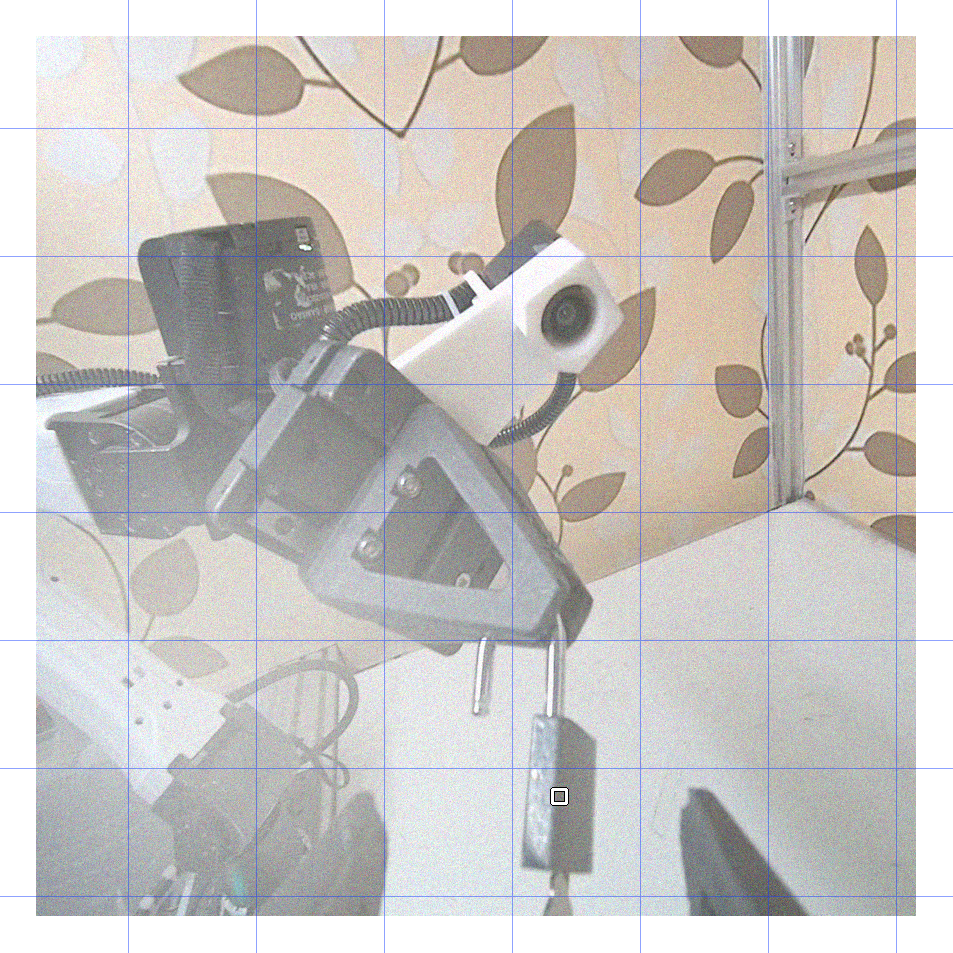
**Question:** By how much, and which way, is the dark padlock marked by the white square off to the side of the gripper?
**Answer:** Right 0.007 m.

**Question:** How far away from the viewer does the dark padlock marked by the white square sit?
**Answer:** About 0.114 m.

